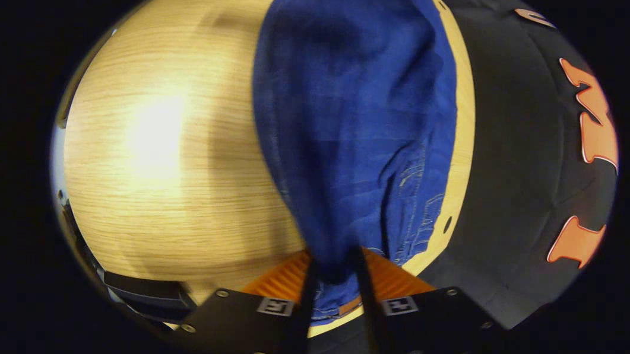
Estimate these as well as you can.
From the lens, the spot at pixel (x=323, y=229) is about 11.8 cm away.
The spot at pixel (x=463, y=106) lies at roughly 28.9 cm from the camera.
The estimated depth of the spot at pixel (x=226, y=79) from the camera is 8.0 cm.
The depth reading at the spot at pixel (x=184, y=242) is 8.6 cm.
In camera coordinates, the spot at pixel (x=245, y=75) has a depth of 8.4 cm.
